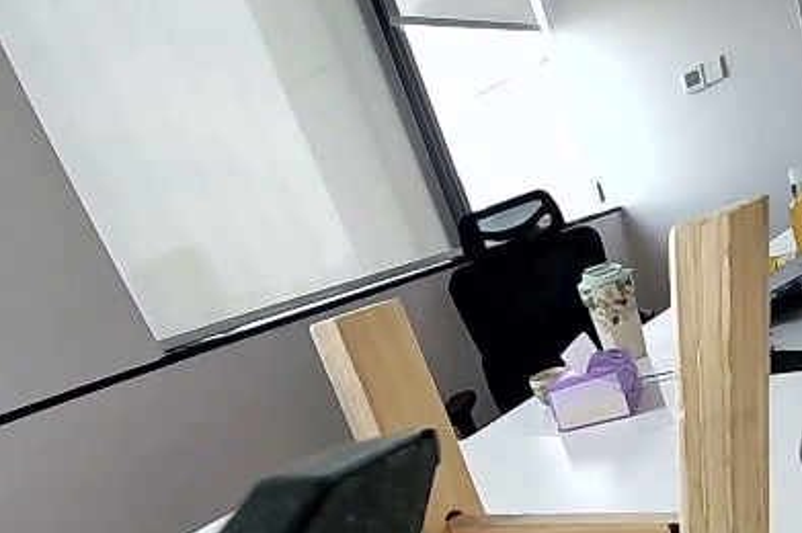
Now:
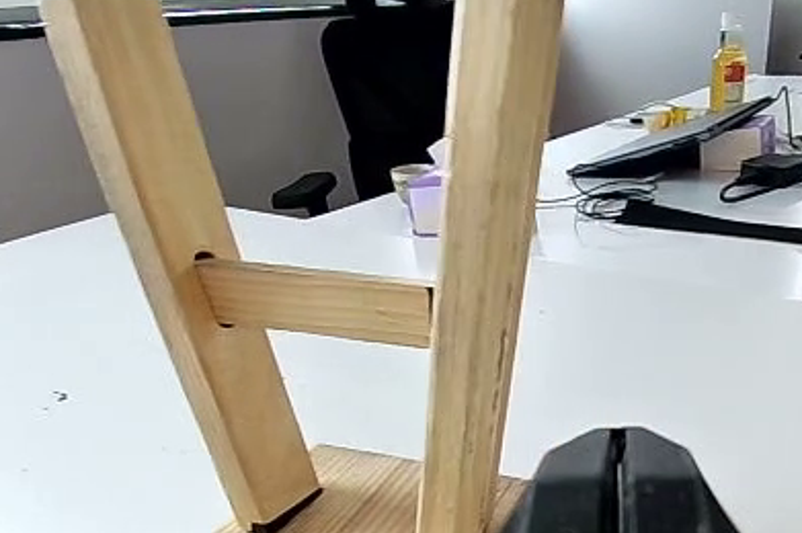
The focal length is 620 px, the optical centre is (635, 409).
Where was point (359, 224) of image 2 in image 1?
[511, 431]
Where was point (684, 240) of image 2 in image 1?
out of view
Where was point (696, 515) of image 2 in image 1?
on the gripper
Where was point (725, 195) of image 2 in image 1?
out of view
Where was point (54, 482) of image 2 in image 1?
out of view
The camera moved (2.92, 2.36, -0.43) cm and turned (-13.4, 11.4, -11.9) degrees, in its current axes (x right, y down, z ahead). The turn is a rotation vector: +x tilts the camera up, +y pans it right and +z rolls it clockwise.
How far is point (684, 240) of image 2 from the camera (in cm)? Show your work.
Same point in image 1: out of view, so can't triangulate
Estimated depth ≈ 68.6 cm
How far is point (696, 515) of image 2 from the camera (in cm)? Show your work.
Same point in image 1: it moves with the camera, so can't triangulate
Estimated depth ≈ 7.1 cm
